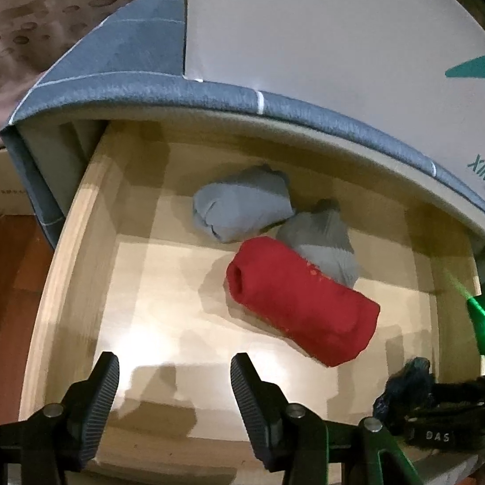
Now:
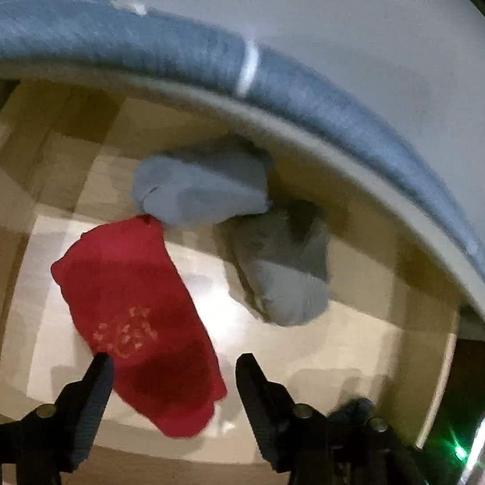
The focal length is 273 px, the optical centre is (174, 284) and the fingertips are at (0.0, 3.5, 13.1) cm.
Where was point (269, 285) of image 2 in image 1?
[310, 260]
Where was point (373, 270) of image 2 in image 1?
[393, 250]
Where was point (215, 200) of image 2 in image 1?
[257, 207]
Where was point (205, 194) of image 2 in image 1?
[250, 202]
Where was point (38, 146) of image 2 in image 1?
[118, 187]
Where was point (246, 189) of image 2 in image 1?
[276, 196]
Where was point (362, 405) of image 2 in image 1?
[417, 364]
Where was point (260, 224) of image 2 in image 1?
[292, 223]
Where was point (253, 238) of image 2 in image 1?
[289, 233]
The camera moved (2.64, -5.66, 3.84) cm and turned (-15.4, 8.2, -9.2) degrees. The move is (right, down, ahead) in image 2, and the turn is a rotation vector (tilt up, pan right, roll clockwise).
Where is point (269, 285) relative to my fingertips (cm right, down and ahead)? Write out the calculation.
Match in image 1: (310, 260)
Lens distortion: large, but it mostly cancels out here
With the camera's turn undone = (310, 260) rotated by (15.4, -8.2, 9.2) degrees = (277, 206)
Shift in y = 206 − 285 = -79 px
Pixels from centre = 206 − 284 = -78 px
Depth = (focal length × move down − pixels from centre × move ahead) ÷ shift = (273 × (-5.66) − (-78) × 3.84) ÷ (-79) = (-1545.18 − (-299.52)) ÷ (-79) = -1245.66 ÷ (-79) = 15.8 cm
Right of the camera ≈ 5.7 cm
Down from the camera ≈ 0.1 cm
Offset = (right, down, depth) − fingertips = (5.7, 0.1, 15.8) − (0.0, 3.5, 13.1) = (5.7, -3.4, 2.7) cm
Between the fingers? no
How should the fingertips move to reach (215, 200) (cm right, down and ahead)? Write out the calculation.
Match in image 1: (257, 207)
Lens distortion: small
With the camera's turn undone = (257, 207) rotated by (15.4, -8.2, 9.2) degrees = (241, 137)
Shift in y = 137 − 200 = -63 px
Pixels from centre = 137 − 284 = -147 px
Depth = (focal length × move down − pixels from centre × move ahead) ÷ shift = (273 × (-5.66) − (-147) × 3.84) ÷ (-63) = (-1545.18 − (-564.48)) ÷ (-63) = -980.7 ÷ (-63) = 15.6 cm
Right of the camera ≈ 2.5 cm
Down from the camera ≈ -5.0 cm
Offset = (right, down, depth) − fingertips = (2.5, -5.0, 15.6) − (0.0, 3.5, 13.1) = (2.5, -8.5, 2.5) cm
Between the fingers? no
